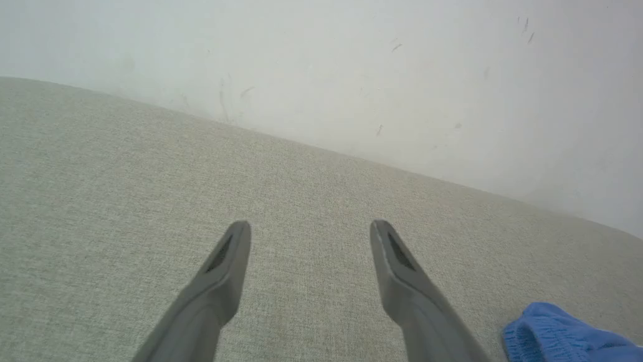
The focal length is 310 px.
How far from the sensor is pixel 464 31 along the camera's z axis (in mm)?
423

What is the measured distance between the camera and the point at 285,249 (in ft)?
0.747

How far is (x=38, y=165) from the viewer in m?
0.233

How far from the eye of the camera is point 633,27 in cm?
41.2

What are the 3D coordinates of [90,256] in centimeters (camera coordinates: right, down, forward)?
(-14.0, 4.6, 18.3)

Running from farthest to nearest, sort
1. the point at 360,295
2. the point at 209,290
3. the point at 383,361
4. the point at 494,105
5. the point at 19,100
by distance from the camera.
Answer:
the point at 494,105, the point at 19,100, the point at 360,295, the point at 383,361, the point at 209,290

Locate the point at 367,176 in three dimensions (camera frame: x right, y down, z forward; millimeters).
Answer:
(52, -5, 353)

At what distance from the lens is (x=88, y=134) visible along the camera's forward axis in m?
0.282

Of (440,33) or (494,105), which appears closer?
(440,33)

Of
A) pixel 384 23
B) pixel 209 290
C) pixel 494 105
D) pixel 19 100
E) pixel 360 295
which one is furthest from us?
pixel 494 105

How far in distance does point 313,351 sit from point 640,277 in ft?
1.305

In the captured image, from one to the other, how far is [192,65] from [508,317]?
48.9 cm

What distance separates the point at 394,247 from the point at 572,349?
0.164 meters

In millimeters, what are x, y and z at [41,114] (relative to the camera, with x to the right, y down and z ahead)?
(-272, -65, 291)

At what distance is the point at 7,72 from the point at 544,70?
2.698 feet

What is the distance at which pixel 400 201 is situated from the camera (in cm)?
32.3

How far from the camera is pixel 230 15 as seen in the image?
41.5 centimetres

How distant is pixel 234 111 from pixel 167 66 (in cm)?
11.4

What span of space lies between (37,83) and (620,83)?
2.635 feet

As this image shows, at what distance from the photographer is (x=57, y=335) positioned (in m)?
0.147

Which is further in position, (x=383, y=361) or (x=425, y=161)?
(x=425, y=161)

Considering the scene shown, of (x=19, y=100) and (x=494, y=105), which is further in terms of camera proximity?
(x=494, y=105)

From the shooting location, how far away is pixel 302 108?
1.627 ft
